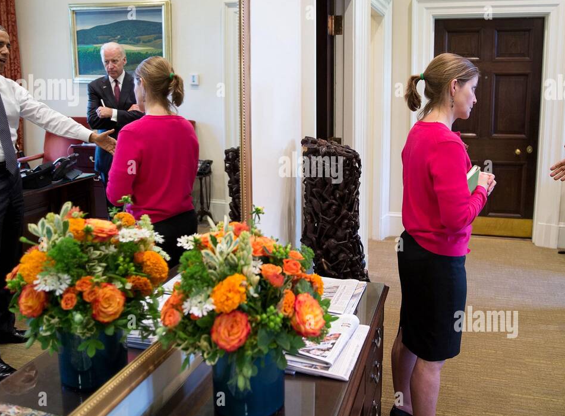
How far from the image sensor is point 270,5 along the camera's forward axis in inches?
92.9

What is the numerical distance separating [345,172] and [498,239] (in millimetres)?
3552

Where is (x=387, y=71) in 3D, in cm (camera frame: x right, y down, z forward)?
(106, -137, 549)

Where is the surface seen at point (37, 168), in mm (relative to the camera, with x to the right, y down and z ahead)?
(-453, -74, 1049)

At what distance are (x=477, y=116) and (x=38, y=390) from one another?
17.3 feet

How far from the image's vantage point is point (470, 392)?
277cm

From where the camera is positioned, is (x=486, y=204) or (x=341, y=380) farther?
(x=486, y=204)

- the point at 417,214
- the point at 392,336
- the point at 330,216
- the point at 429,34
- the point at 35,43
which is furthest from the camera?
the point at 429,34

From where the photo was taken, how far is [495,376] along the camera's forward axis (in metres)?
2.93

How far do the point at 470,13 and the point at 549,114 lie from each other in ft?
4.06

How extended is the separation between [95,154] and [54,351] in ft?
1.36

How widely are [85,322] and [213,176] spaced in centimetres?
71

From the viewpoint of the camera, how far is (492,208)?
18.8 ft

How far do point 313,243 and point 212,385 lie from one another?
146 centimetres

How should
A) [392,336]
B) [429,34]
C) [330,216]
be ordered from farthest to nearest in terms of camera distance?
[429,34] → [392,336] → [330,216]

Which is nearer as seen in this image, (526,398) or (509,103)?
(526,398)

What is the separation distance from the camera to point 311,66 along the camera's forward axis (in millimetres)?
2849

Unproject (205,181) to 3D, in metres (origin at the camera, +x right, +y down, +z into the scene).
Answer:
(-0.23, -0.08, 1.64)

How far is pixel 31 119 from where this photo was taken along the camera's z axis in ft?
3.30

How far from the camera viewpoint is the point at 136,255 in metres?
1.17

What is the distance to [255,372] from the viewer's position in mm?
1112

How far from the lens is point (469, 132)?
5.62 m
